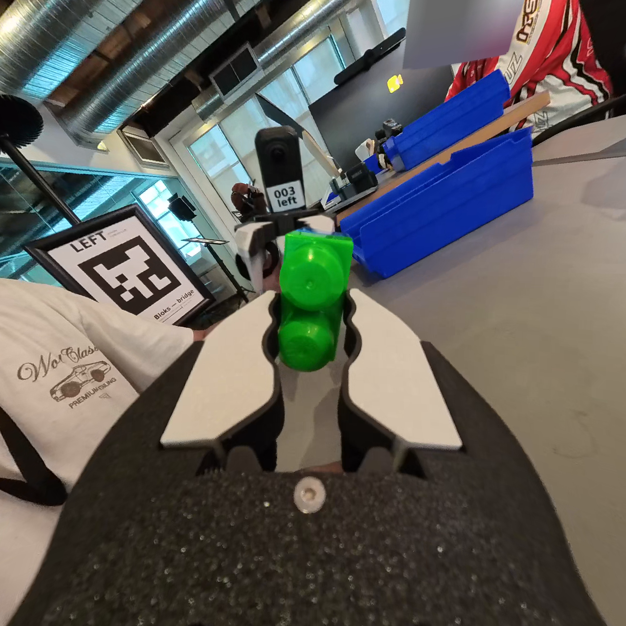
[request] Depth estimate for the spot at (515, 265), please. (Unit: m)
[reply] 0.303
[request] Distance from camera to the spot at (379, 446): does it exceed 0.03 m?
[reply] Yes
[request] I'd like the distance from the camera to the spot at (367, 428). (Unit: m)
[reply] 0.068
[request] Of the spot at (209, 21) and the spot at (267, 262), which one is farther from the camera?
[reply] spot at (209, 21)
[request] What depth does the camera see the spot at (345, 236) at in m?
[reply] 0.128
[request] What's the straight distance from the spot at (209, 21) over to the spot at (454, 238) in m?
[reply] 3.542
